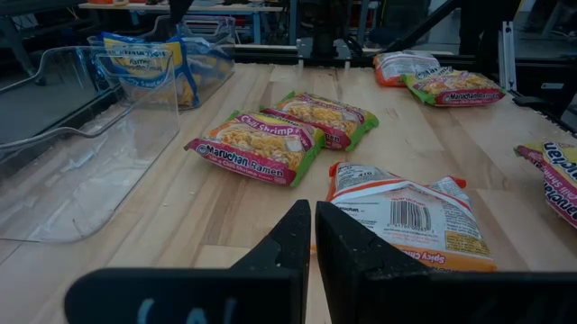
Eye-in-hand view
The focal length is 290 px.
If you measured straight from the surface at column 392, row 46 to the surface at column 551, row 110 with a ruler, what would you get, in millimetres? Looks like 336mm.
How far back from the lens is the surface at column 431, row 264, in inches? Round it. 8in from the camera.
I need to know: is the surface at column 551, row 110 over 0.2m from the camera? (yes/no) yes
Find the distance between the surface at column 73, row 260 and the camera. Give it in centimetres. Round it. That's 24cm.
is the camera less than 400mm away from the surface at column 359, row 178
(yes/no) yes
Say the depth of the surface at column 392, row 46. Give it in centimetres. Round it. That's 69cm.
